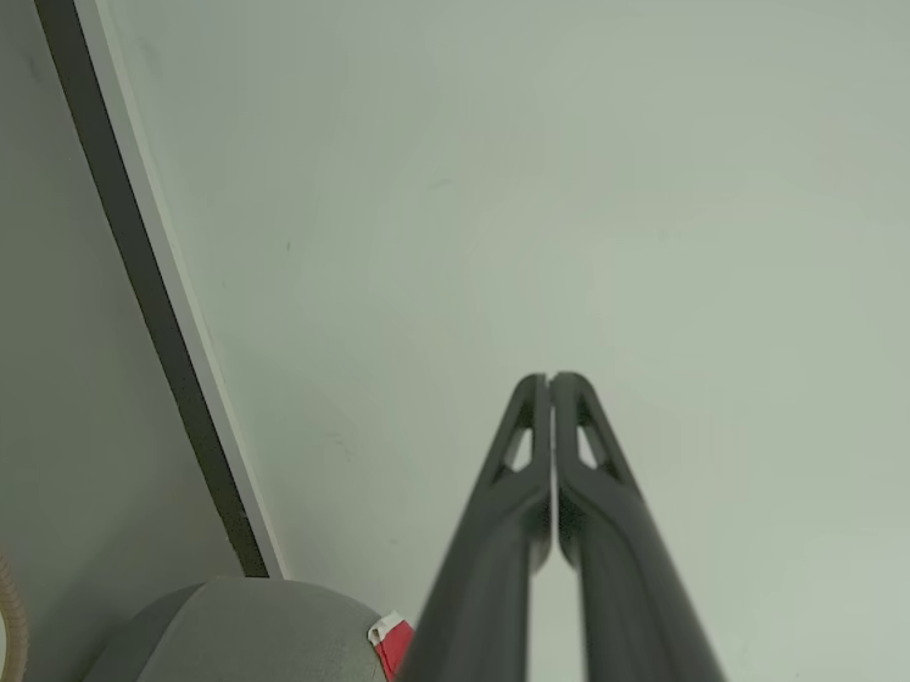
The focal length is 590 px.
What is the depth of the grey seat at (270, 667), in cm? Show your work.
Physical span ≈ 29.5 cm
Endpoints: (93, 667), (379, 667)
Span in pixels = 379 - 93 = 286 px
Depth = focal length * physical span / span in pixels = 590 * 29.5 / 286 = 60.9 cm
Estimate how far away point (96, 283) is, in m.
0.638
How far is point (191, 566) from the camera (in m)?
0.815
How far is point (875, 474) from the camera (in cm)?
81.1
